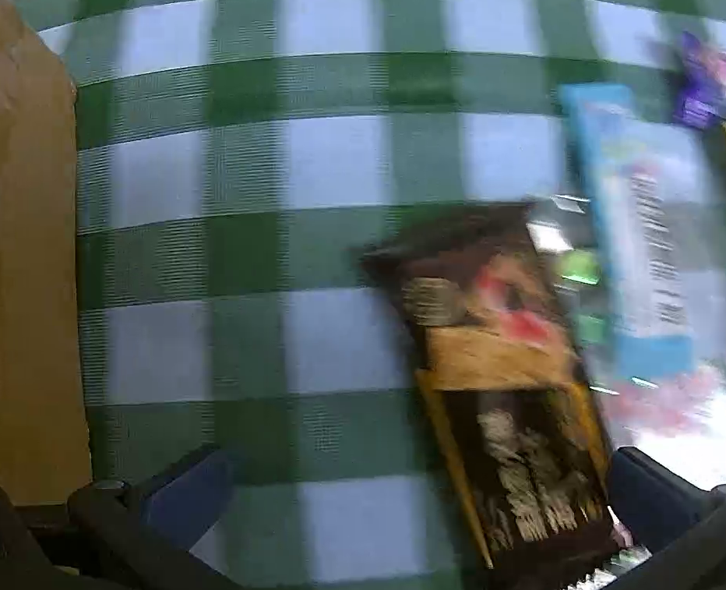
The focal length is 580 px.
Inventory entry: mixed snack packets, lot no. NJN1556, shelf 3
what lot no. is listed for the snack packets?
NJN1556
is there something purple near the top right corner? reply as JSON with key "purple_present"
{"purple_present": "yes"}
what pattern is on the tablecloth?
green and white checks
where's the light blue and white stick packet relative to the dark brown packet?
The light blue and white packet is just to the right of the dark brown one.
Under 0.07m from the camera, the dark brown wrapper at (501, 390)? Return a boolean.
False
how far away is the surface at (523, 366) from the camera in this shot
The camera is 0.152m from the surface at (523, 366).
